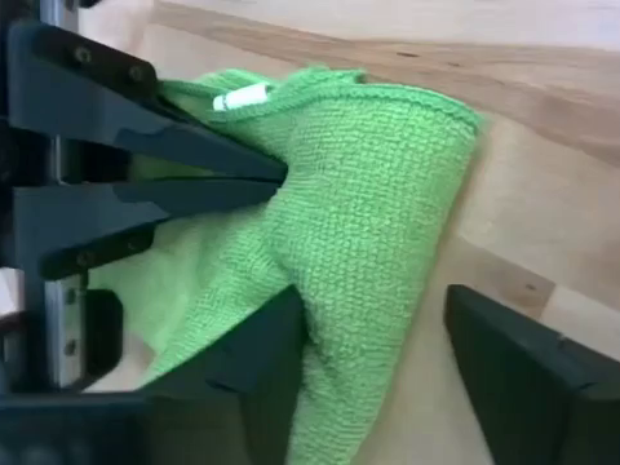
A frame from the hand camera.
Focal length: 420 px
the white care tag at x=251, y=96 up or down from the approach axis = up
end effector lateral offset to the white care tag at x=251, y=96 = 4.5 cm to the left
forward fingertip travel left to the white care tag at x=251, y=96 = 5.8 cm
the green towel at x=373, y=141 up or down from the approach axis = up
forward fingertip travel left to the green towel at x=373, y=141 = 0.7 cm
